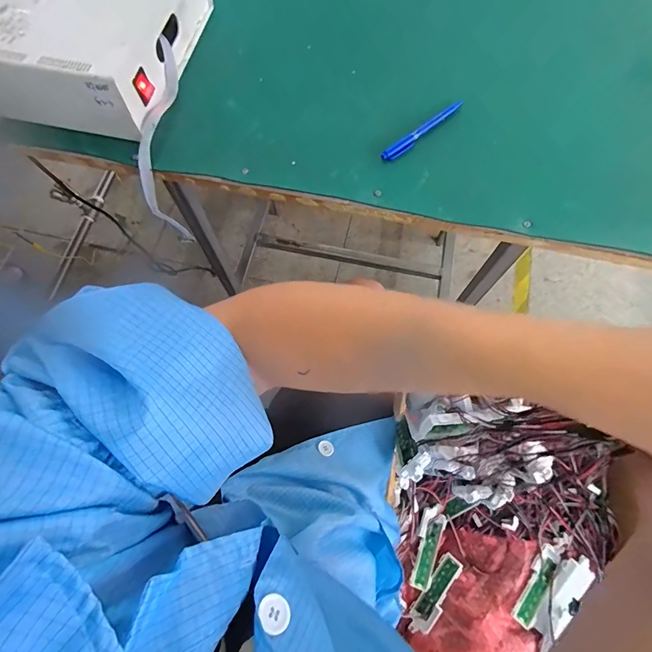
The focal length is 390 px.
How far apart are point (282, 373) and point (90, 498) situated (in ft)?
0.459

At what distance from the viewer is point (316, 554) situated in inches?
14.93

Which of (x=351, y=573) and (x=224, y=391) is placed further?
(x=351, y=573)

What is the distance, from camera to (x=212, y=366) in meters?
0.234

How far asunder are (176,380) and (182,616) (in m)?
0.115

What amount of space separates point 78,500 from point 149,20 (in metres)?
0.493

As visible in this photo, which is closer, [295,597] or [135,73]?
[295,597]

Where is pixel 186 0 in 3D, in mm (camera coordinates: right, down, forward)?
(-173, -404, 481)

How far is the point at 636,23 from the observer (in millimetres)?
540

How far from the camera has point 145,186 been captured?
451mm

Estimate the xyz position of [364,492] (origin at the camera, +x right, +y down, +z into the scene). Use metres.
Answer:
(0.048, 0.205, 0.478)

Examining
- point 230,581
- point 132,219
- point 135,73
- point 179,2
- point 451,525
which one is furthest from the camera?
point 132,219

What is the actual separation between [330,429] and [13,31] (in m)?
0.555

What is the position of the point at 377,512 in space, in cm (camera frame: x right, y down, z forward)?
(6.5, 23.5, 48.9)

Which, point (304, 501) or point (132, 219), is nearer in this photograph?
point (304, 501)

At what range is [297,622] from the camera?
0.229 meters

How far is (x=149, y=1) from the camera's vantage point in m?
0.417

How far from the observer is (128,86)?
41.7 cm

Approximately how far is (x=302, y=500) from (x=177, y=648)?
0.265m

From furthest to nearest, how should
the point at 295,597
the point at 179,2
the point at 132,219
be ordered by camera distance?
the point at 132,219 → the point at 179,2 → the point at 295,597

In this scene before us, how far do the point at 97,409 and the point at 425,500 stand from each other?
2.557ft

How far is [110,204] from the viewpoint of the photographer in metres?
1.192

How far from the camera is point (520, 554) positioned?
2.388ft
